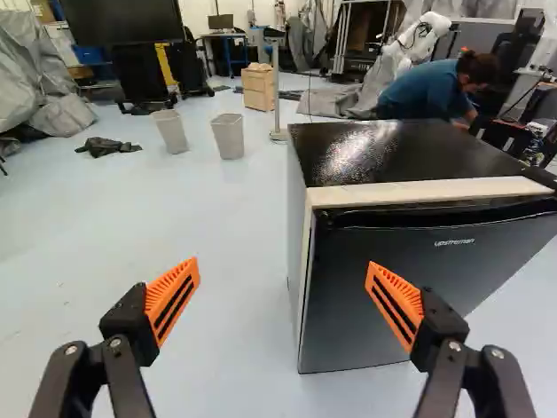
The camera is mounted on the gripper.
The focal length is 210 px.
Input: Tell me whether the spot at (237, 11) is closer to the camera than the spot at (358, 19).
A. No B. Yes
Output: A. No
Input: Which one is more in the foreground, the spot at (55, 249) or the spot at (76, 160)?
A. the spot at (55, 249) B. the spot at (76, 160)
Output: A. the spot at (55, 249)
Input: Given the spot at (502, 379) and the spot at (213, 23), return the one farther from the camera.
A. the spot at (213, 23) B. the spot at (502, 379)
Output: A. the spot at (213, 23)
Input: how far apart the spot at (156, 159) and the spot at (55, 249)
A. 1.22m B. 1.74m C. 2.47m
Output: A. 1.22m
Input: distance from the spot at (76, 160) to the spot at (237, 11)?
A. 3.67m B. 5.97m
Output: B. 5.97m
